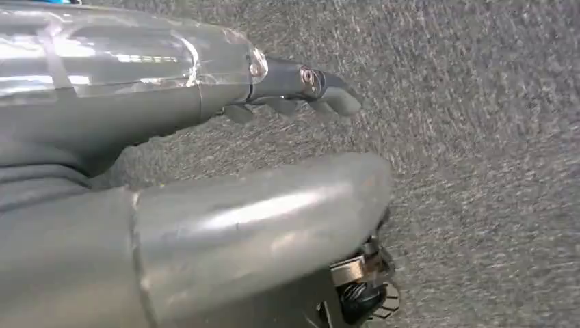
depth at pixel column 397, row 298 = 0.50 m
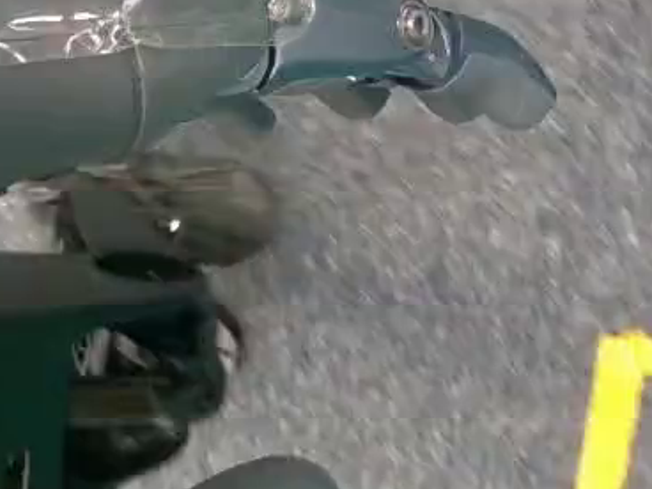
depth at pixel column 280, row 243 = 0.60 m
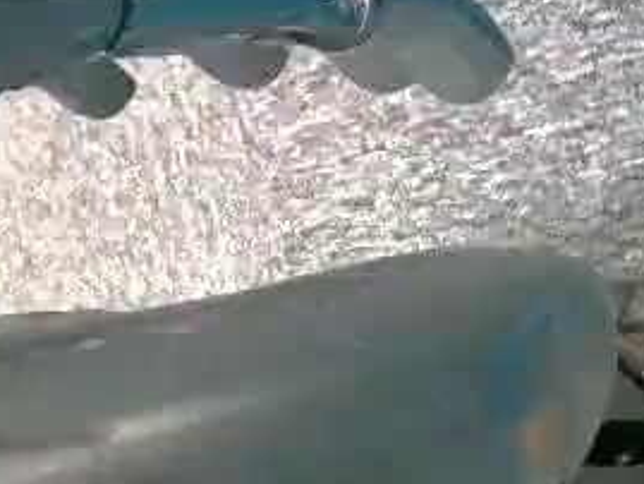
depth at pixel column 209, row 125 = 0.62 m
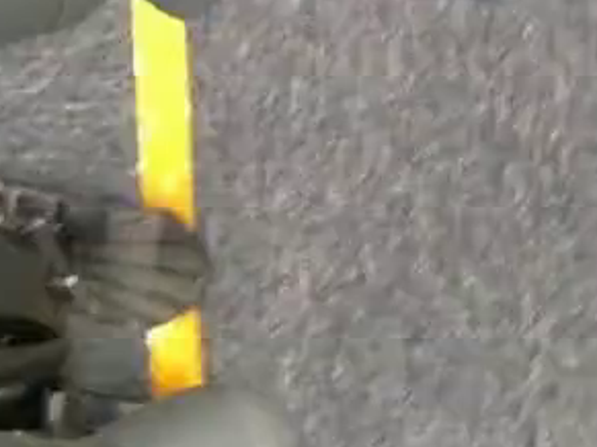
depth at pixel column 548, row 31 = 0.55 m
